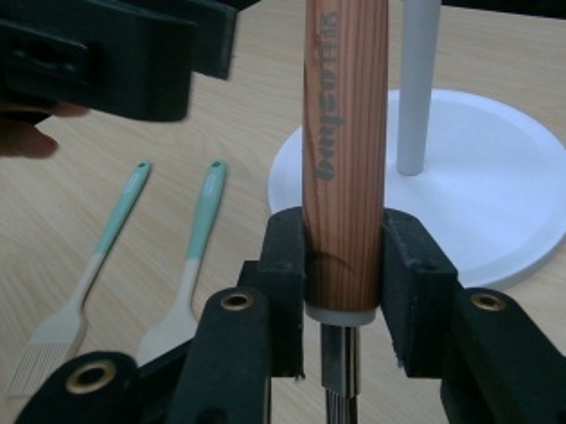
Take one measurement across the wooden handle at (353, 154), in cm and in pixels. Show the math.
Actual size ≈ 1.7 cm
Opposite edges: (305, 154), (384, 155)
Size in pixels = √((384 - 305)² + (155 - 154)²) = 79 px
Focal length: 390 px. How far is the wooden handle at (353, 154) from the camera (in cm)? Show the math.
Distance = focal length · actual size / size in pixels = 390 · 1.7 / 79 = 8.4 cm
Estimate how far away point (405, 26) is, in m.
0.204
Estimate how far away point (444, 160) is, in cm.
28.0
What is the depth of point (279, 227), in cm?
8.5
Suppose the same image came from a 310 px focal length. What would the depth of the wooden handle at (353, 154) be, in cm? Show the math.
Distance = focal length · actual size / size in pixels = 310 · 1.7 / 79 = 6.7 cm
